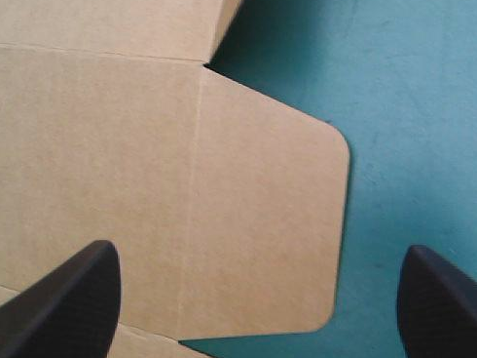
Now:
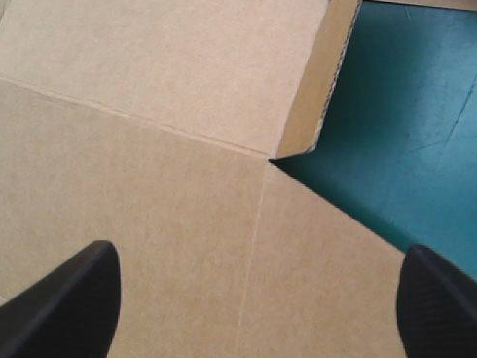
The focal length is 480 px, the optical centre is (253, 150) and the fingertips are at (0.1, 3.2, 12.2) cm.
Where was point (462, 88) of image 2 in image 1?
out of view
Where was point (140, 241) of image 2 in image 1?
[84, 168]
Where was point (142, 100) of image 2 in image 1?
[78, 36]
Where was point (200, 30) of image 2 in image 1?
out of view
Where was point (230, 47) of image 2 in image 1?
out of view
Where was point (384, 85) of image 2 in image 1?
out of view
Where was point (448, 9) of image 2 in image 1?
out of view
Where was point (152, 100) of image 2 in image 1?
[88, 34]
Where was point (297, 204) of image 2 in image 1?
[232, 98]
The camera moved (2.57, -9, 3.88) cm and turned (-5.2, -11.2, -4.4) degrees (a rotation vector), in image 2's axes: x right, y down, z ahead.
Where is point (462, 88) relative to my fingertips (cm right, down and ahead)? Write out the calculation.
Same point in image 1: out of view, so can't triangulate
Depth by eye ≈ 24.1 cm
Right of the camera = (x − centre x) × depth / focal length = (462 − 253) × 24.1 / 480 = 10.5 cm
Down from the camera = (y − centre y) × depth / focal length = (88 − 150) × 24.1 / 480 = -3.1 cm
Offset = (right, down, depth) − fingertips = (10.5, -3.1, 24.1) − (0.1, 3.2, 12.2) = (10.4, -6.3, 11.9) cm
Would the fingertips close on that exact spot? no
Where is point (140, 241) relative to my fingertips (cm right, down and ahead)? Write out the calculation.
Same point in image 1: (84, 168)
Lens distortion: small
Without the rotation = (84, 168) rotated by (5.2, 11.2, 4.4) degrees = (184, 116)
Shift in y = 116 − 241 = -125 px
Pixels from centre = 116 − 150 = -34 px
Depth = (focal length × move down − pixels from centre × move ahead) / shift = (480 × (-9) − (-34) × 3.88) / (-125) = (-4320 − (-131.92)) / (-125) = -4188.08 / (-125) = 33.5 cm
Right of the camera = (x − centre x) × depth / focal length = (140 − 253) × 33.5 / 480 = -7.9 cm
Down from the camera = (y − centre y) × depth / focal length = (241 − 150) × 33.5 / 480 = 6.4 cm
Offset = (right, down, depth) − fingertips = (-7.9, 6.4, 33.5) − (0.1, 3.2, 12.2) = (-8.0, 3.2, 21.3) cm
Would the fingertips close on that exact spot? no
